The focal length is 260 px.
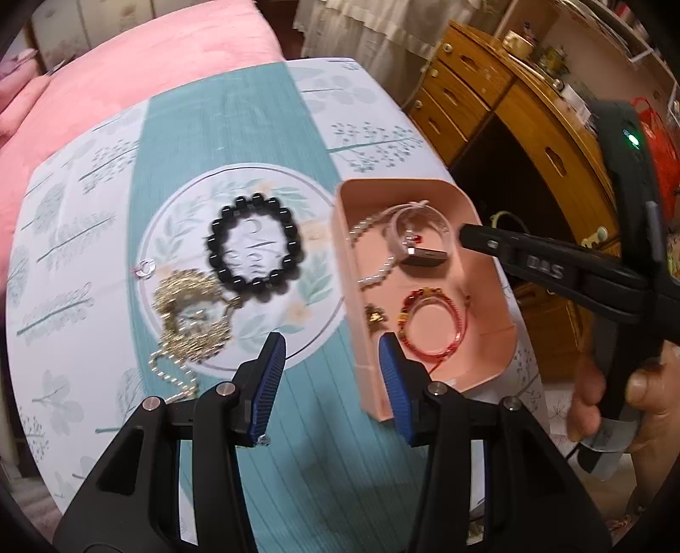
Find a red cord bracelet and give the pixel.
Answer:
(431, 323)

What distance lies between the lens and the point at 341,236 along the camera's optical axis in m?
0.20

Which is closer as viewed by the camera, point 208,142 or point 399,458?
point 399,458

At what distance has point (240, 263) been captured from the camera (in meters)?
0.22

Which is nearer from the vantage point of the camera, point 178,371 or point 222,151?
point 178,371

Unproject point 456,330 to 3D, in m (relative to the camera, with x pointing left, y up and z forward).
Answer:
(-0.114, -0.058, 0.220)

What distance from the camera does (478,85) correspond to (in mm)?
592

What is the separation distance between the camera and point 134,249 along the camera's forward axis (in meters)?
0.20

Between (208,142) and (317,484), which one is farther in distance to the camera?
(208,142)

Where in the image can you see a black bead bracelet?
(254,242)

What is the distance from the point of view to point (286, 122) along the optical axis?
0.28 meters

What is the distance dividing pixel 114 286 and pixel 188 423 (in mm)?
215

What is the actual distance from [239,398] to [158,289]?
0.18 m

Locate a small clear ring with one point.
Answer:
[144, 269]

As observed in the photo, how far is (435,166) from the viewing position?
0.957 ft

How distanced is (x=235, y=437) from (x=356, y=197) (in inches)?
7.94

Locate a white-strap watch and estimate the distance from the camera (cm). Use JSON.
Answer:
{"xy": [425, 255], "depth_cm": 21.4}

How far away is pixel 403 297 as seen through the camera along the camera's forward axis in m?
0.22

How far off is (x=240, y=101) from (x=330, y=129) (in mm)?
137

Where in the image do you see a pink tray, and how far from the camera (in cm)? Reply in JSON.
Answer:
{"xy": [488, 366], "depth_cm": 18.9}

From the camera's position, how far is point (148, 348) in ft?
0.58

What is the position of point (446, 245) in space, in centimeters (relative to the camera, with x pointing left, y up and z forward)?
(-11.4, 2.2, 24.7)
